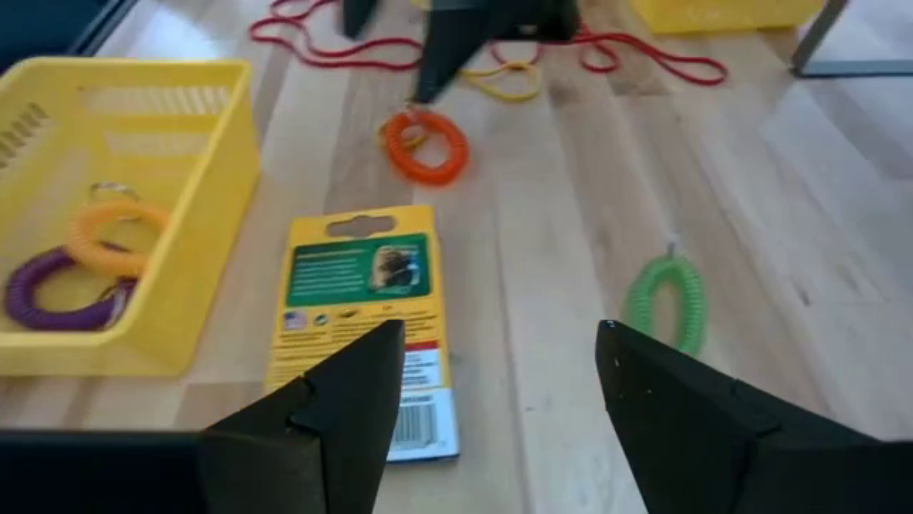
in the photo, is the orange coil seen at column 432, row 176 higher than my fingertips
Yep
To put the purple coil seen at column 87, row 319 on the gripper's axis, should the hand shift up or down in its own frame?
Down
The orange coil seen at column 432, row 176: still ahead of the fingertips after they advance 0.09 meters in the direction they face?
Yep
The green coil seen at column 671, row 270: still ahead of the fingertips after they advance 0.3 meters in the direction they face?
Nope
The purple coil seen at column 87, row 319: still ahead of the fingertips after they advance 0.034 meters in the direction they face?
Yep
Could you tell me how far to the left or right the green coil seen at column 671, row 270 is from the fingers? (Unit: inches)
Right 3.6 inches
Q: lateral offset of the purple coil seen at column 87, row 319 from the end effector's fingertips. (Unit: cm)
Left 16.6 centimeters
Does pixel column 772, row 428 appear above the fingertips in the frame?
Nope
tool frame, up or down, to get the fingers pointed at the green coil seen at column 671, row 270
Down
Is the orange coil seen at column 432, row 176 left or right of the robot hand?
Left
